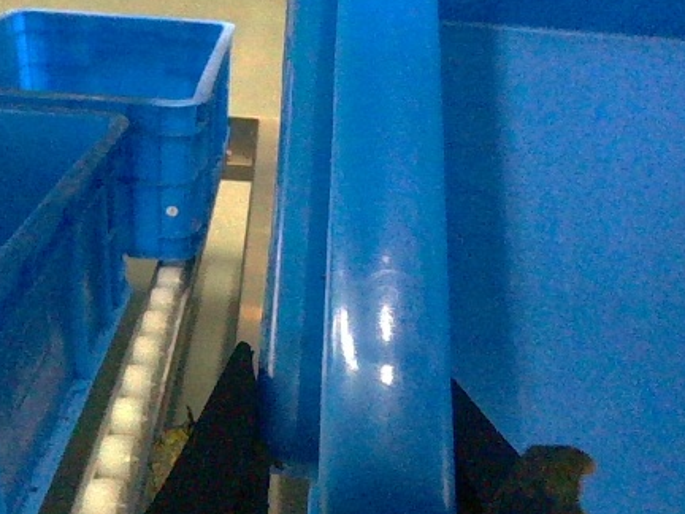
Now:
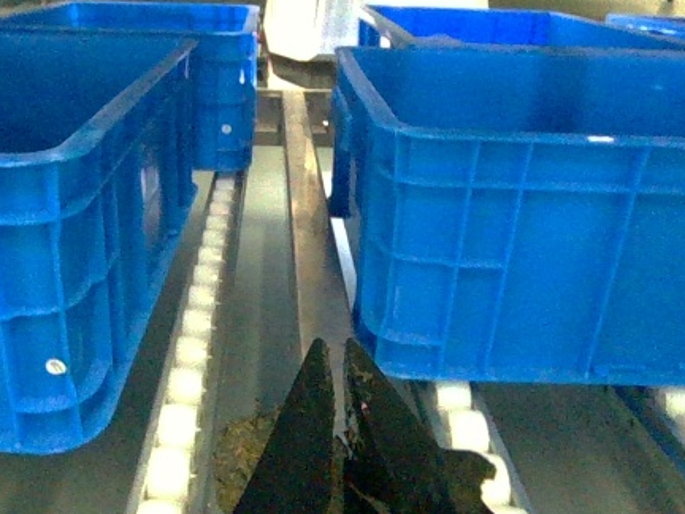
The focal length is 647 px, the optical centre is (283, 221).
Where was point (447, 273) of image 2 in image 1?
out of view
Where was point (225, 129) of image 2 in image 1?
[171, 211]
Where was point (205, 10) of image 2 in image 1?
[173, 25]
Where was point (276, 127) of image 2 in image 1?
[251, 161]
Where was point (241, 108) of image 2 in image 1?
[191, 188]
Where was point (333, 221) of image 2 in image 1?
hidden
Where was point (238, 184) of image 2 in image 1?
[187, 273]
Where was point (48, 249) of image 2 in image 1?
out of view
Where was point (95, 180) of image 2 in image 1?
out of view
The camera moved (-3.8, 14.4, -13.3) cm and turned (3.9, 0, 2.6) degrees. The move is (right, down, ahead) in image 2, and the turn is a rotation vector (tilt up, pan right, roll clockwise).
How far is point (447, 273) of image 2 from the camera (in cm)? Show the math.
In image 1: out of view, so can't triangulate
Depth by eye ≈ 37.2 cm
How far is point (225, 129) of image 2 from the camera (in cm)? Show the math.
In image 1: (171, 211)
Lens distortion: small
With the camera's turn undone = (171, 211) rotated by (-3.9, 0, -2.6) degrees = (171, 260)
Disparity in y = 260 − 129 = 131 px
Pixels from centre = 260 − 221 = 39 px
Depth = (focal length × move down − pixels from centre × move ahead) / disparity = (647 × 14.4 − 39 × (-13.3)) / 131 = (9316.8 − (-518.7)) / 131 = 9835.5 / 131 = 75.1 cm
